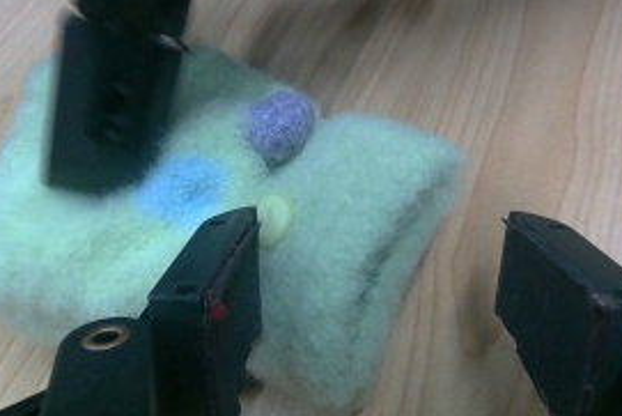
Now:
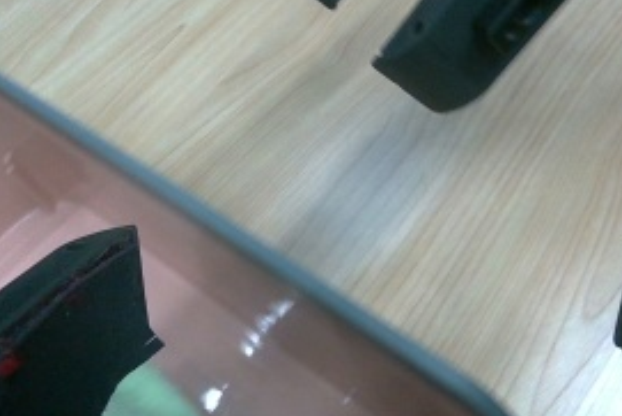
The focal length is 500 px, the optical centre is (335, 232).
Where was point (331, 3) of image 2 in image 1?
moved
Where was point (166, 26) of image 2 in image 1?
out of view
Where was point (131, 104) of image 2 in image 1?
out of view
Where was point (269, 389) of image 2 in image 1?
out of view
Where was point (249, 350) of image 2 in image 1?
out of view
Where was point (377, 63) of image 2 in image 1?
moved
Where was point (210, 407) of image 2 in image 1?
out of view
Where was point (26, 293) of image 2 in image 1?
on the gripper
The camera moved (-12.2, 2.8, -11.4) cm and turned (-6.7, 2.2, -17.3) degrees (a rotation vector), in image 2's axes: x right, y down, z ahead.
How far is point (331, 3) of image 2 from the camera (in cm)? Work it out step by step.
Same point in image 1: it moved, so can't triangulate
Depth ≈ 16.8 cm
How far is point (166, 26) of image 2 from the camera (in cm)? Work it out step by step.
Same point in image 1: out of view, so can't triangulate
Depth ≈ 32.0 cm
